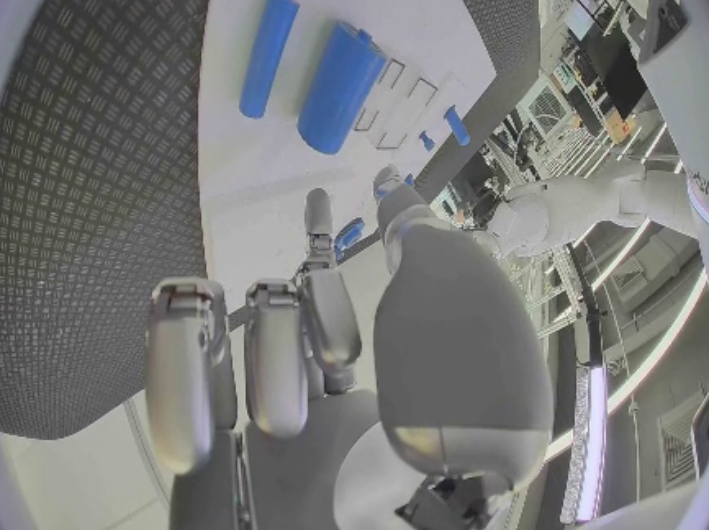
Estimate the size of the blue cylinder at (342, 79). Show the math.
Actual span ~ 6.2 cm
Edge pixels: (310, 145), (365, 34)
Span in pixels = sqrt((365 - 310)**2 + (145 - 34)**2) = 124 px
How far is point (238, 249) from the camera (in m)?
0.205
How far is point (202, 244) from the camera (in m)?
0.165
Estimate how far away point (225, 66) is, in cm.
7.9
